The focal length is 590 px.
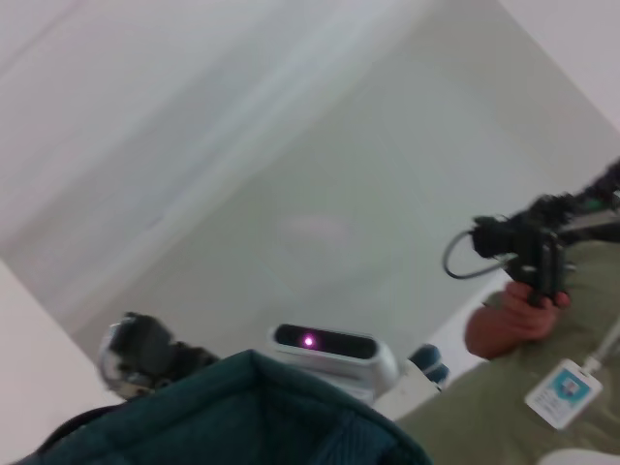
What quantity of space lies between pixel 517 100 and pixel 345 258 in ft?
2.08

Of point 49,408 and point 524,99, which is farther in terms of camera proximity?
point 524,99

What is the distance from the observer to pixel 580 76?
1.62 metres

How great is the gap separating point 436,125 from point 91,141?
41.27 inches

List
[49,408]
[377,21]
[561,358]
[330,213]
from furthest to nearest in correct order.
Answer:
1. [330,213]
2. [377,21]
3. [561,358]
4. [49,408]

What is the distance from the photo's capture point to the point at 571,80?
1629 millimetres

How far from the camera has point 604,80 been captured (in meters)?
1.63

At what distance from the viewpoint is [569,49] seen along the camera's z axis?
1612 mm

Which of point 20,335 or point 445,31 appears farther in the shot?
point 445,31

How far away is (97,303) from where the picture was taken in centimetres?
139.3

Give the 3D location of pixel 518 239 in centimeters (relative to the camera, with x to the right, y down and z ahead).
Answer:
(28.6, 0.6, 78.9)

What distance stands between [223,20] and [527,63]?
1.15m

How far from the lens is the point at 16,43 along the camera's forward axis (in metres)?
0.49

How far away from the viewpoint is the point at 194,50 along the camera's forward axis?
0.72m

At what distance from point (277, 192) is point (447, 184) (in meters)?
0.46

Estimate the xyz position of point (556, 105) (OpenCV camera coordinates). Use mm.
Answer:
(688, -355, 1623)

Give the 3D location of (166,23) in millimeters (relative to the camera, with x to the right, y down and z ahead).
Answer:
(-145, -223, 627)

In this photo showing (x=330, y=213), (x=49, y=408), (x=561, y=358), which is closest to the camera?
(x=49, y=408)

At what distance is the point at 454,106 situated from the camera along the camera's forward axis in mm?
1568

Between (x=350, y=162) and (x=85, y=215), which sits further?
(x=350, y=162)

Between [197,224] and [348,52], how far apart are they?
55.1cm

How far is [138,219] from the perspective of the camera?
3.595ft

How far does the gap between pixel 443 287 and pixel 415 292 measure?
80 mm
